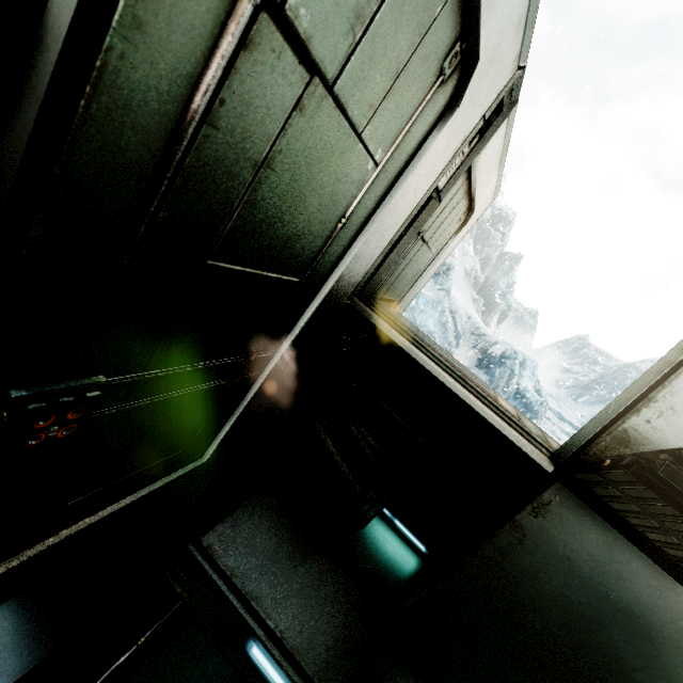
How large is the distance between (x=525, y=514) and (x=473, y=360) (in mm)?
27868

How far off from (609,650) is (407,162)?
237cm

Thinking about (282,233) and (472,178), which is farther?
(472,178)

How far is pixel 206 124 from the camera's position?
622mm

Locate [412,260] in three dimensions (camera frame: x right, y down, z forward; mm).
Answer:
(520, -591, 2504)

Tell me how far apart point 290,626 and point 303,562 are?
35 centimetres

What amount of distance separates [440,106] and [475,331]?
98.1 feet

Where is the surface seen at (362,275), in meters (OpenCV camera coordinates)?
(0.11, -0.34, 1.78)

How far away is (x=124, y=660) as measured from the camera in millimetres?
1248

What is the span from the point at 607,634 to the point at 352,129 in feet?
7.81

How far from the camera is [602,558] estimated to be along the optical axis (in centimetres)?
157

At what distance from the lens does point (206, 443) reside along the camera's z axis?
1.78 meters

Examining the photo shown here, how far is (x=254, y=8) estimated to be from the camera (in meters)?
0.55

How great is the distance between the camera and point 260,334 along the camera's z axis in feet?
4.57

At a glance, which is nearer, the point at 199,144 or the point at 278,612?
the point at 199,144

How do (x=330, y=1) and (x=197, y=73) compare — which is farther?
(x=330, y=1)

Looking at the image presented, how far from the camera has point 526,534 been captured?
168cm

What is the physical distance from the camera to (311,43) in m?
0.67

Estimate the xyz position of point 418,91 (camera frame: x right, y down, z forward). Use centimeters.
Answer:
(24, -79, 107)

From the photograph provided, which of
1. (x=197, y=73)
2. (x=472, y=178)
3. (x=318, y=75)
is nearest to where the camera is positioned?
(x=197, y=73)

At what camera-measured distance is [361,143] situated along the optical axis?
103 centimetres

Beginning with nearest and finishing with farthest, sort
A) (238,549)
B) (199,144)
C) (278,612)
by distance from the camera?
(199,144), (278,612), (238,549)

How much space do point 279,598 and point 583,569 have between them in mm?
1487
